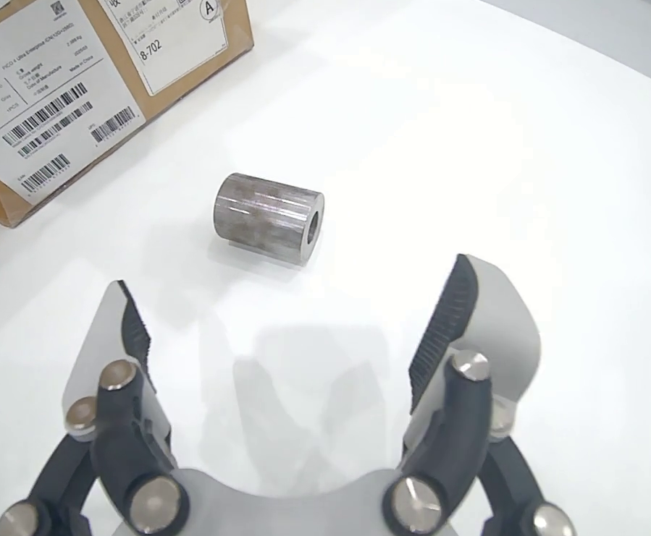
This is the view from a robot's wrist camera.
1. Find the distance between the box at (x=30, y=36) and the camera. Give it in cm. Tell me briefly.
It's about 15.9 centimeters away.
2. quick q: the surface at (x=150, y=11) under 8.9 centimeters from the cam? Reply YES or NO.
NO
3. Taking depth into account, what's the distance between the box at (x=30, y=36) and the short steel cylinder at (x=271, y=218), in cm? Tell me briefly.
About 16.2 centimeters.
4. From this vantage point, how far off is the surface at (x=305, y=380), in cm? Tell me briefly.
I'd estimate 17.4 centimeters.
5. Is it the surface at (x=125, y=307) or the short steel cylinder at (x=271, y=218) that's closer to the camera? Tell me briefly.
The surface at (x=125, y=307) is in front.
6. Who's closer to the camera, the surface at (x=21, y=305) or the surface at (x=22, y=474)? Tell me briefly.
It looks like the surface at (x=22, y=474) is nearer.
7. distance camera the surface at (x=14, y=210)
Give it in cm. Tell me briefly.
Close to 21.2 centimeters.
